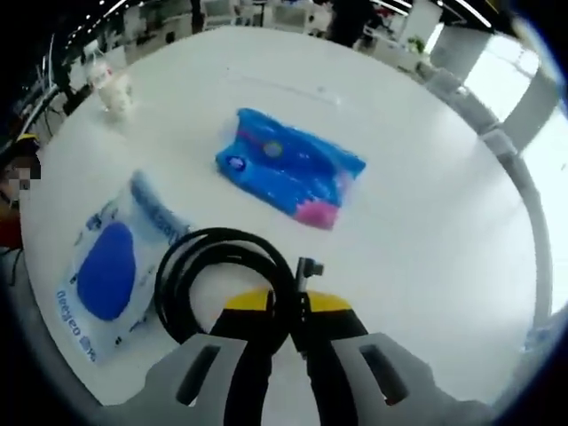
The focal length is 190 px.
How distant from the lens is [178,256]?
12.6 centimetres

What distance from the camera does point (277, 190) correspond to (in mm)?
173

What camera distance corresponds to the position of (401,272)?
0.160 m

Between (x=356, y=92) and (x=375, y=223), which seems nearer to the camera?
(x=375, y=223)

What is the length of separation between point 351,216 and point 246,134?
13.1cm

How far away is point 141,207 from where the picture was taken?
0.445 feet

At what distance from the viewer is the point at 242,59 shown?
0.325 metres

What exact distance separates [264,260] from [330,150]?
0.114 m

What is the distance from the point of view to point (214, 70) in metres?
0.290

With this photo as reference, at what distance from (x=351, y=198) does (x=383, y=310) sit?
0.118 m

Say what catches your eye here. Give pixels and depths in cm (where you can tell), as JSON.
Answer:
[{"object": "white table", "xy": [426, 204], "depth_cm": 20.6}, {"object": "blue wipes pack", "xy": [288, 165], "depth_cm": 17.5}, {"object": "coiled black cable", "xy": [217, 284]}, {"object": "clear bag", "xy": [106, 271]}]

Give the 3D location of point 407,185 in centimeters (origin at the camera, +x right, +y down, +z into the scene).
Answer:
(16.0, -3.2, 21.3)

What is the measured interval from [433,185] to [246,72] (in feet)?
1.280

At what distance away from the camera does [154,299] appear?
10.3cm

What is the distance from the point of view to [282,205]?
170mm

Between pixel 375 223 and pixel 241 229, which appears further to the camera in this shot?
pixel 375 223

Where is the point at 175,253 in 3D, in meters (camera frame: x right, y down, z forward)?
(-0.088, 0.034, 0.125)

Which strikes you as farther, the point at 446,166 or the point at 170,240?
the point at 446,166
